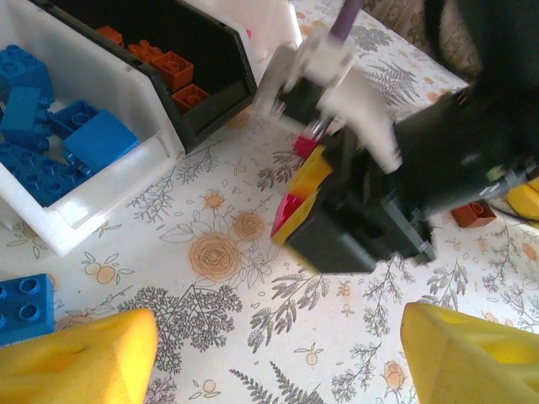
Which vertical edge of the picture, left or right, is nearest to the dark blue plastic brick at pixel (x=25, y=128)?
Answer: left
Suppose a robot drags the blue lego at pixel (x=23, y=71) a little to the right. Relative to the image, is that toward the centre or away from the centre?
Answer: toward the centre
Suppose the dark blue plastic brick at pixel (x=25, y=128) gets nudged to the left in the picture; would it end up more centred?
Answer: no
